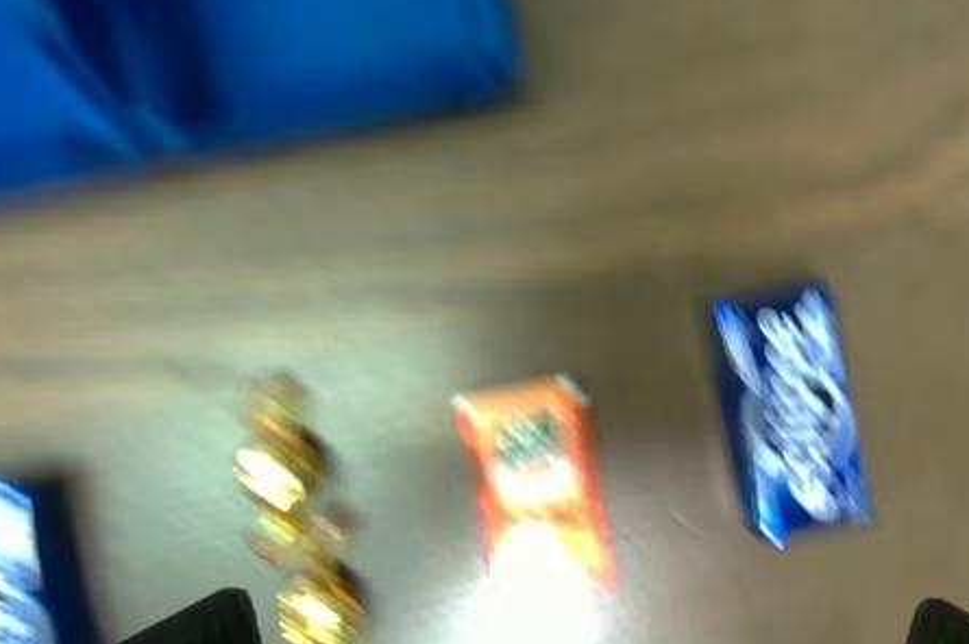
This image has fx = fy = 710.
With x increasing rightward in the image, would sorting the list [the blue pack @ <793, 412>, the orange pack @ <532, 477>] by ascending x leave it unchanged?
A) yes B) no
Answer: B)
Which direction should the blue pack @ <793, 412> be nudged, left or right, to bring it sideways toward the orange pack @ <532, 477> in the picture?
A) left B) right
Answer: A)
